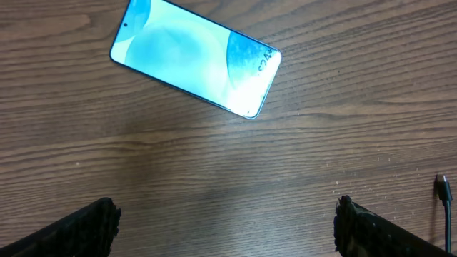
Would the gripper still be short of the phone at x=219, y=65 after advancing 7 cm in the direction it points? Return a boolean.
true

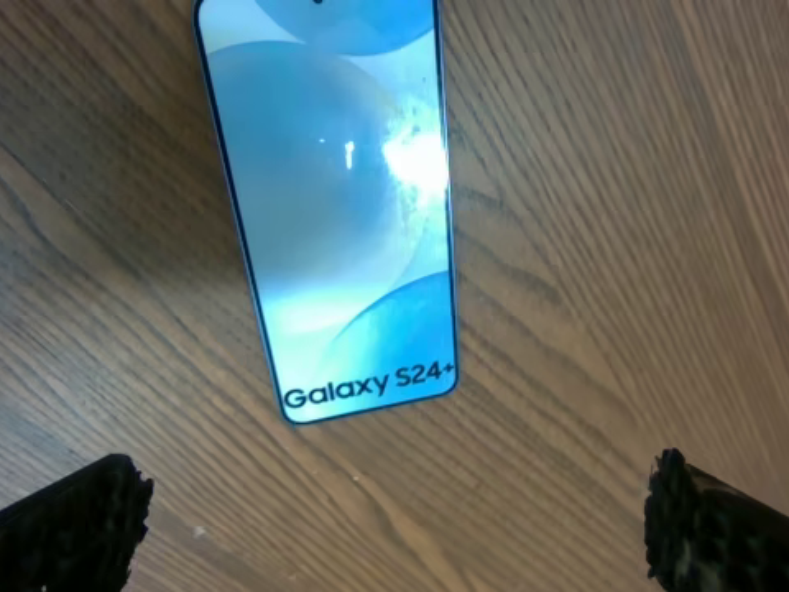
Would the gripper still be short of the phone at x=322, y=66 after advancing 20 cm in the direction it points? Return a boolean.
false

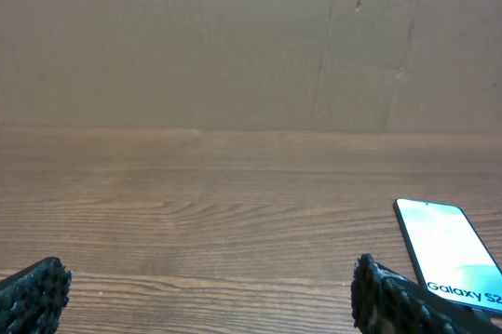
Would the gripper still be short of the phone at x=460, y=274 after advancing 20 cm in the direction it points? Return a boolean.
false

